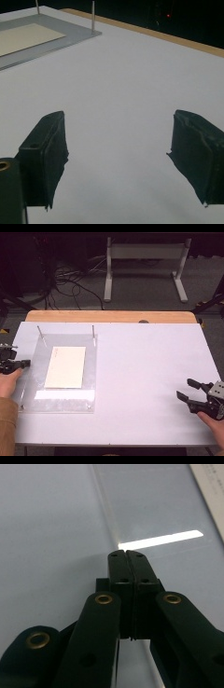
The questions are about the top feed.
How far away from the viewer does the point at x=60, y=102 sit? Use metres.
0.261 m.
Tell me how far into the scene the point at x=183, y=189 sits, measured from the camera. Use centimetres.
About 17.4 cm.
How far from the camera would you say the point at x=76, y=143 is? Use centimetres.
It's 20.8 cm away.
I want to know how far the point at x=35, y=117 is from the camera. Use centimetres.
Its depth is about 23.6 cm.
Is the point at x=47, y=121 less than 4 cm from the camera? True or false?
False.
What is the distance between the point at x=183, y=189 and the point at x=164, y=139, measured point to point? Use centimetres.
5.8 cm
